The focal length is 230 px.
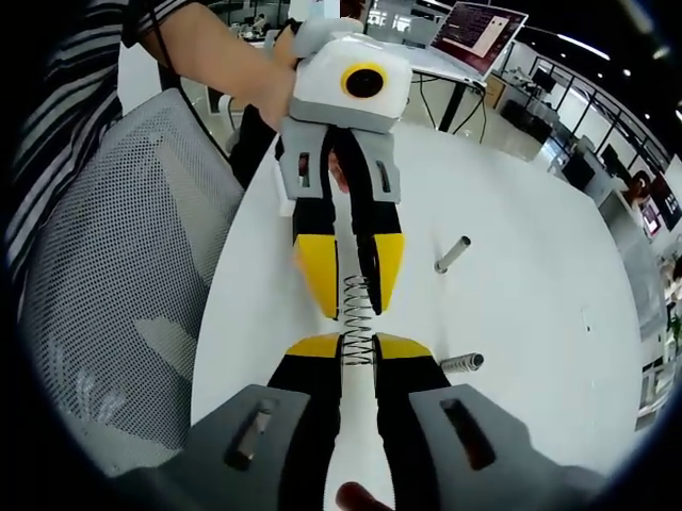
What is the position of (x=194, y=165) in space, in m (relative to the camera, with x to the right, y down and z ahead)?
(-0.171, -0.086, 0.195)

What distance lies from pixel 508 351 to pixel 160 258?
390 millimetres

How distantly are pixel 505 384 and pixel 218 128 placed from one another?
85.41 inches

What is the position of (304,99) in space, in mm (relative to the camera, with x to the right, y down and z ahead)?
(-28, -89, 117)

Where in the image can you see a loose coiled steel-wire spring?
(358, 309)

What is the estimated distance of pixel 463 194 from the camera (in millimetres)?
357

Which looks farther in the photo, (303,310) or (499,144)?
(499,144)

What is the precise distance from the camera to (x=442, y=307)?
0.226 metres

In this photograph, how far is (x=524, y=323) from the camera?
0.224 meters

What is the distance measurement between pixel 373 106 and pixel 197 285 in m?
0.237

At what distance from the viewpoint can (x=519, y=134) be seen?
9.699ft

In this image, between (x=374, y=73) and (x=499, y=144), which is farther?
(x=499, y=144)

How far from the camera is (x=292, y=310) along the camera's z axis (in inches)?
7.89

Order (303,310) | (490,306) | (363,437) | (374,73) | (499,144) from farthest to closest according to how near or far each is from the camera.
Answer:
1. (499,144)
2. (490,306)
3. (303,310)
4. (363,437)
5. (374,73)

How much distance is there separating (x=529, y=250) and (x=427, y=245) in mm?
222

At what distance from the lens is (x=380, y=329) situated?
202 millimetres

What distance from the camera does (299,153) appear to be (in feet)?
0.429

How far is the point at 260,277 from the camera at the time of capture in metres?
0.214
